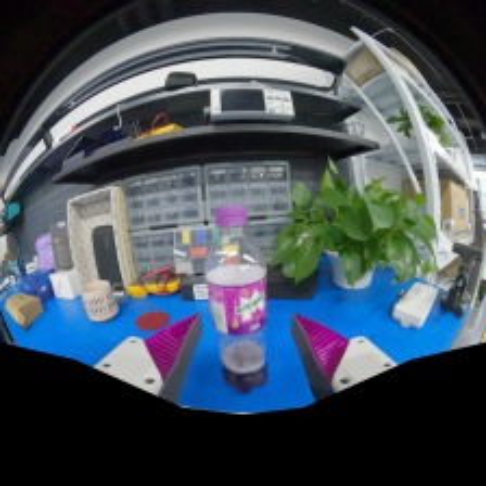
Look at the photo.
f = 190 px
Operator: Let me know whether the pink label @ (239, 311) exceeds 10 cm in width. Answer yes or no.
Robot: no
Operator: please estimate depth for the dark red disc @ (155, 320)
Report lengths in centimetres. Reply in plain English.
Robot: The dark red disc @ (155, 320) sits about 38.4 cm away.
